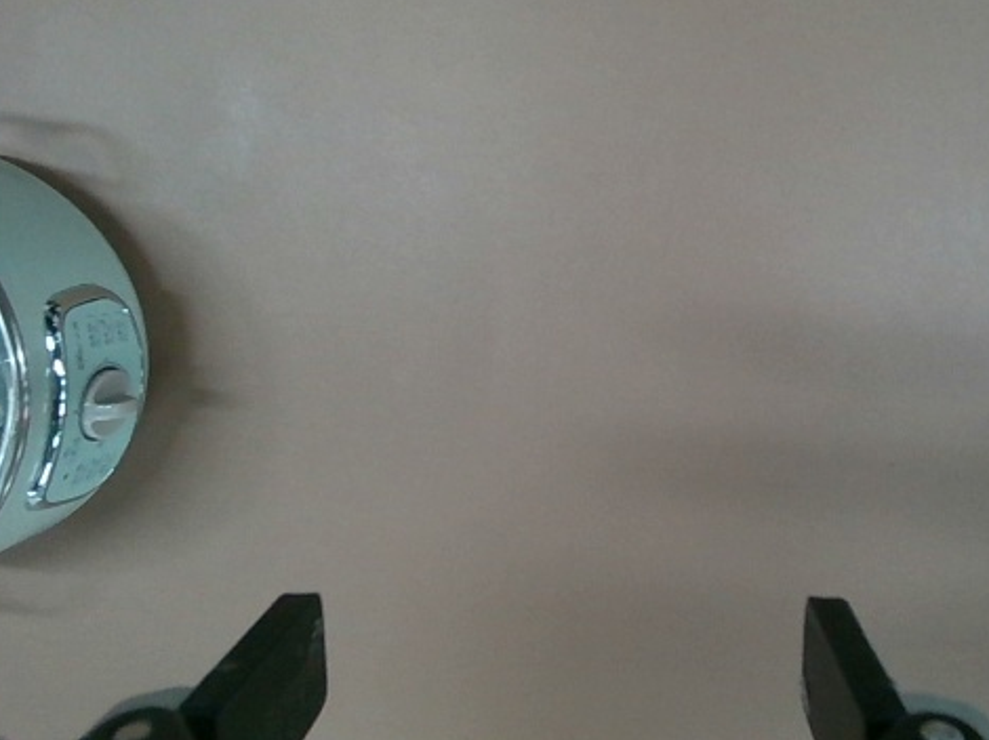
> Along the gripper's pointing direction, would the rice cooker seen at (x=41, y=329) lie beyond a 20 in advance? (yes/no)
No
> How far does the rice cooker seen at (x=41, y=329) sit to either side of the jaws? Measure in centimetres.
28.0 left
